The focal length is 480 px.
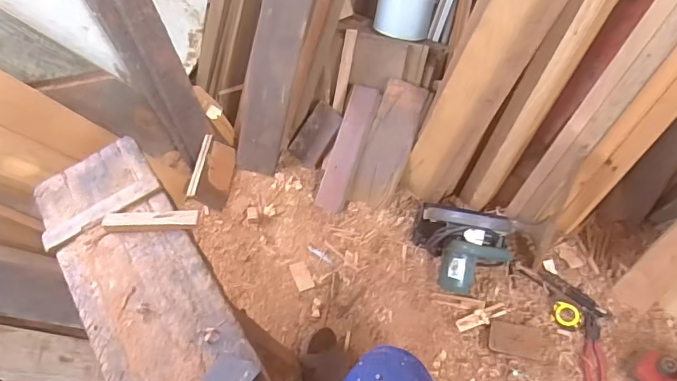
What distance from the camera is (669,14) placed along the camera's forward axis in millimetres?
895

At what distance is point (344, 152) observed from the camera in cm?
140.7

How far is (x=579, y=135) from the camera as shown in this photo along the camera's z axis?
109.8 cm

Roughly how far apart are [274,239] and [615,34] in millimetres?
1001

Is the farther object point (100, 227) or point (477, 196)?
point (477, 196)

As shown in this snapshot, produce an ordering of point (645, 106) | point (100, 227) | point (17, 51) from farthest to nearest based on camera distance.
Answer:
point (17, 51) → point (645, 106) → point (100, 227)

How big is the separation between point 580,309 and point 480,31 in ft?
2.418

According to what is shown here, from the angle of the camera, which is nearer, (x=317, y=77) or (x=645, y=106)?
(x=645, y=106)

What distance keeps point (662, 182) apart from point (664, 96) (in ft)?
1.268

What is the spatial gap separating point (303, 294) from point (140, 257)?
0.620 meters

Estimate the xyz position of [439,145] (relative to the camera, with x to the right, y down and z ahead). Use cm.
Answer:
(27.3, -12.0, 130.2)

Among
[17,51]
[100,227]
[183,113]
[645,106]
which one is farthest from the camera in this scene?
[183,113]

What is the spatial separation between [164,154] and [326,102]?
51.7 centimetres

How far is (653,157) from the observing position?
1.252 metres

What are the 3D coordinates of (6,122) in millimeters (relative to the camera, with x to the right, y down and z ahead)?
(-733, -149, 1067)

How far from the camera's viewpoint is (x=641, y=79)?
38.50 inches

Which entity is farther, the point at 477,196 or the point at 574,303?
the point at 477,196

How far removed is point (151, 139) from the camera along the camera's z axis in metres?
1.430

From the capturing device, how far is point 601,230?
4.408 ft

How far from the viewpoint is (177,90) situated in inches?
52.90

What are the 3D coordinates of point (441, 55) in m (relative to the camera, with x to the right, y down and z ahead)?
(0.304, -0.398, 1.421)

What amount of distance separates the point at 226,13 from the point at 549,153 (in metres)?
0.976

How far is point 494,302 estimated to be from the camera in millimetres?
1270
